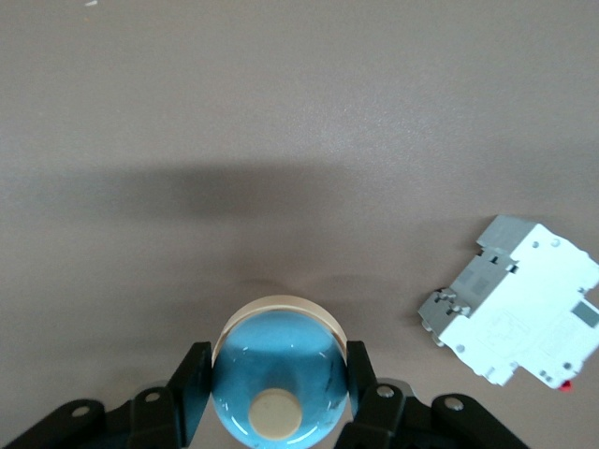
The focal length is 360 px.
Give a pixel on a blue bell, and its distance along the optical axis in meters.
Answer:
(280,378), 0.136 meters

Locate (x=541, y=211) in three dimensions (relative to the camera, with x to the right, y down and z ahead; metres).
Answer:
(0.133, -0.008, 0.199)

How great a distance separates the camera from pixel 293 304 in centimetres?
16.0

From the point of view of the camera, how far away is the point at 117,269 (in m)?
0.207

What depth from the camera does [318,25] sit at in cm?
18.5

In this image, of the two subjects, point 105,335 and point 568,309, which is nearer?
point 568,309

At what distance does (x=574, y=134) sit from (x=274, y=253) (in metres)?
0.174

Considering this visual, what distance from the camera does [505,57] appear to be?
186 millimetres

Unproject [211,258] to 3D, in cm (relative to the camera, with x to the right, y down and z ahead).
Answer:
(-5.1, 1.9, 20.5)

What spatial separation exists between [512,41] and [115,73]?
20.7 centimetres

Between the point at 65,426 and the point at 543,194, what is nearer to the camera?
the point at 65,426

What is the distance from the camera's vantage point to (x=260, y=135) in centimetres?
19.4

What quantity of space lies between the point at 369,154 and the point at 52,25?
0.178 metres

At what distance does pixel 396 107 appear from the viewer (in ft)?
0.626

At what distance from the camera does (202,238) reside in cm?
20.3

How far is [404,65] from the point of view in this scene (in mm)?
187

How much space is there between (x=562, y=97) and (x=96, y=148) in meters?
0.251

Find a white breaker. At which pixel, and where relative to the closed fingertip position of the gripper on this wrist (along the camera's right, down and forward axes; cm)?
(515, 299), offset (11.3, -2.4, 0.8)
